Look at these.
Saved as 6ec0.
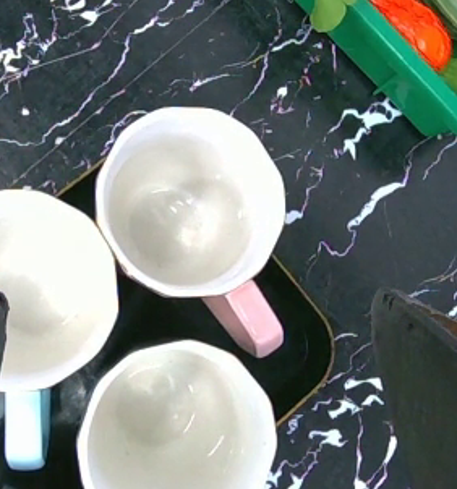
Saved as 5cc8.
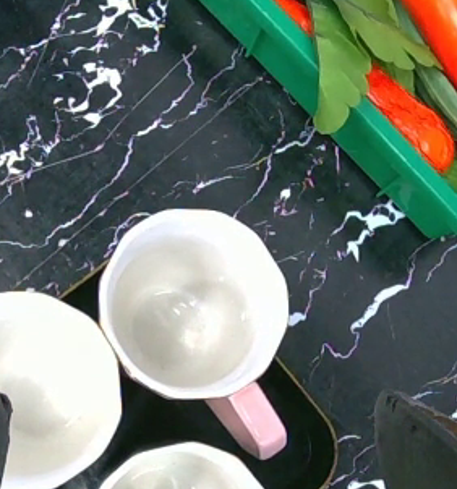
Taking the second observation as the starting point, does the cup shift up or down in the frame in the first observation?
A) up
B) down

A) up

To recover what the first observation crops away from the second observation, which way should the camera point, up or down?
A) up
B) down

A) up

